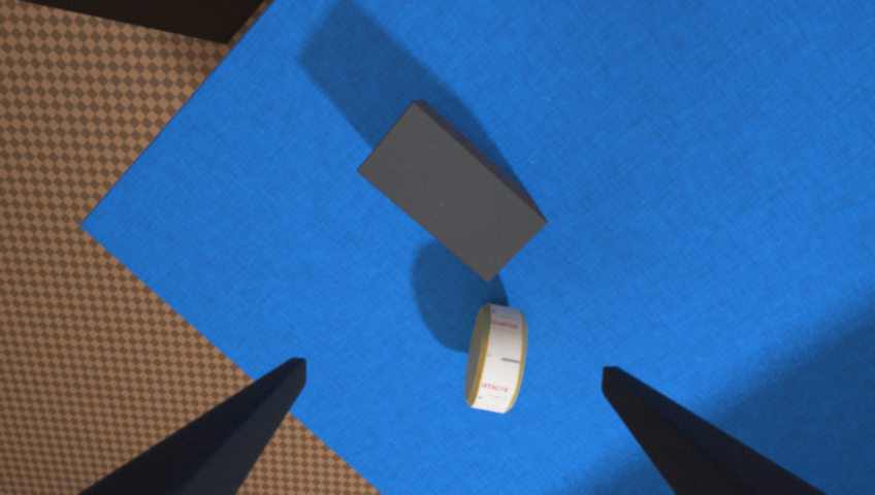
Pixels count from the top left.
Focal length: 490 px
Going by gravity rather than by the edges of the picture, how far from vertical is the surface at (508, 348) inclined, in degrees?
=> 50°
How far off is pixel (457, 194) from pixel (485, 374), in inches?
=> 5.4 inches
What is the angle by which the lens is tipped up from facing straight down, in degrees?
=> 18°
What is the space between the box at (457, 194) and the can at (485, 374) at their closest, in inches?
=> 1.5 inches
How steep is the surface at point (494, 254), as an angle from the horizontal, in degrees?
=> 0°
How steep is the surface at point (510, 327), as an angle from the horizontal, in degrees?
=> 64°
